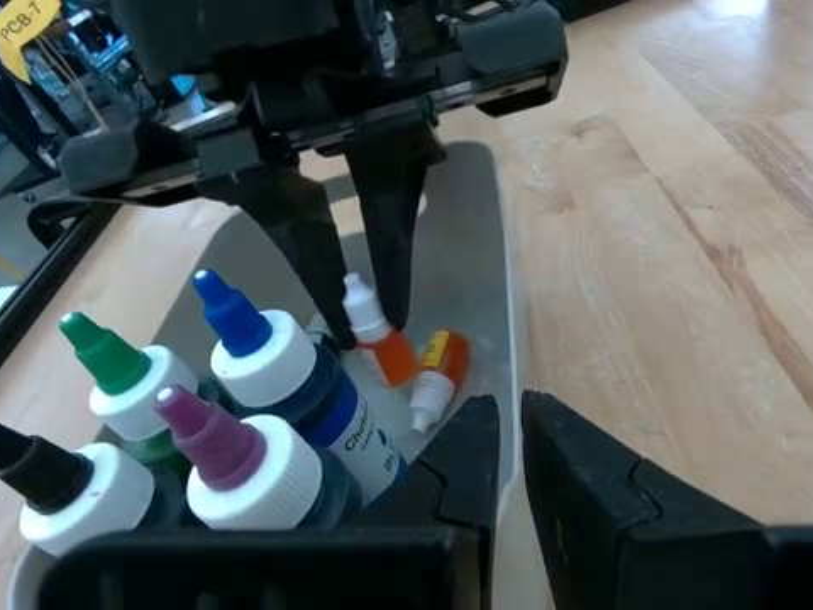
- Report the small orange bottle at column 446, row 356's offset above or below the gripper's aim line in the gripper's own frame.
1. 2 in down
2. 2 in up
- 1
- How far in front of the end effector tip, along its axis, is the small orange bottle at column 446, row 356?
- 5 in
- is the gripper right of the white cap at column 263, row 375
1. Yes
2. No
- 1
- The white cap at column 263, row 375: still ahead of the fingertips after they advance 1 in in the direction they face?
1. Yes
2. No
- 1
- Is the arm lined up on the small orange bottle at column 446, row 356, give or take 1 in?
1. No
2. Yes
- 1
